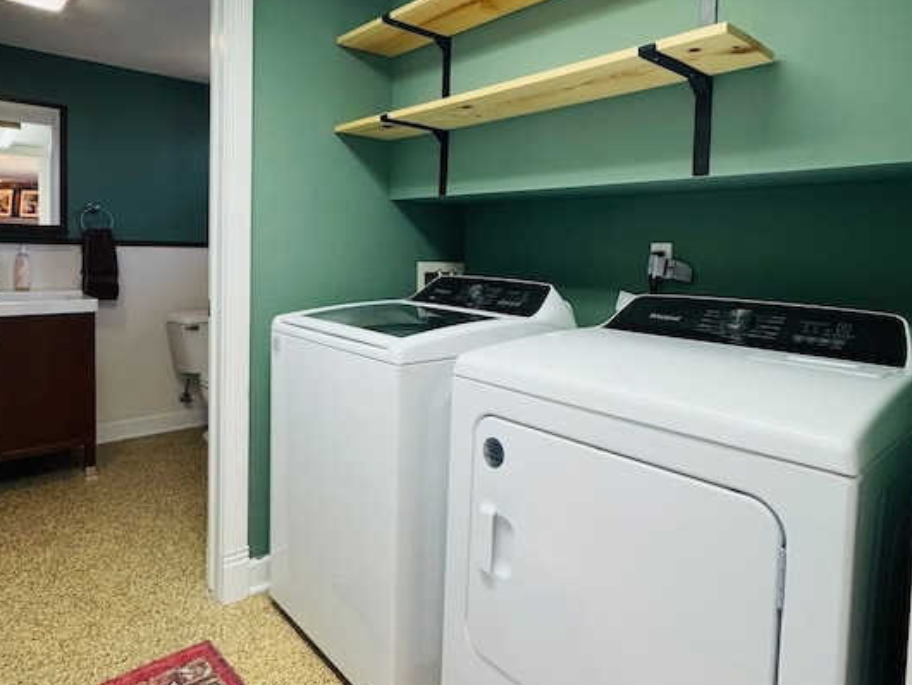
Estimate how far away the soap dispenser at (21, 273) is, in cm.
326.6
